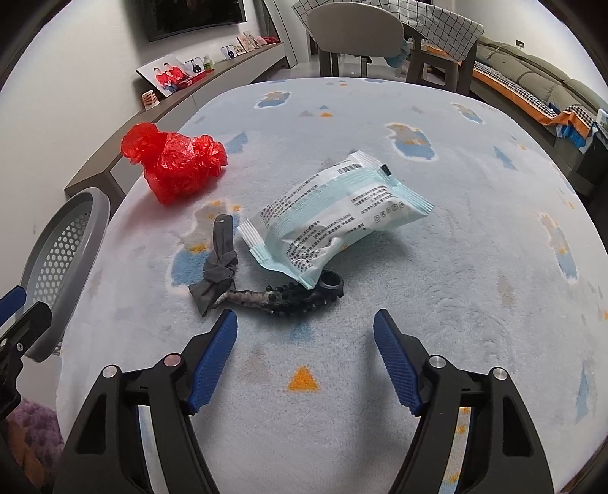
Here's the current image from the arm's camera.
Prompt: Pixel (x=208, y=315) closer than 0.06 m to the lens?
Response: nope

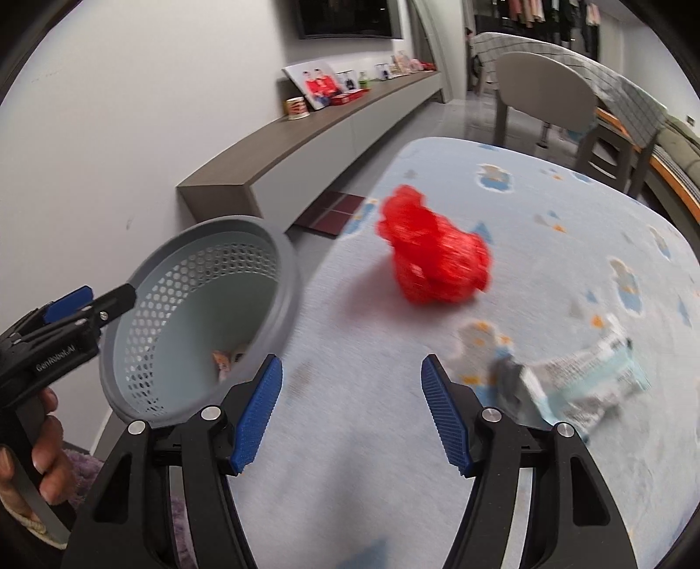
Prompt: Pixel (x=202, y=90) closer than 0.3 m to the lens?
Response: nope

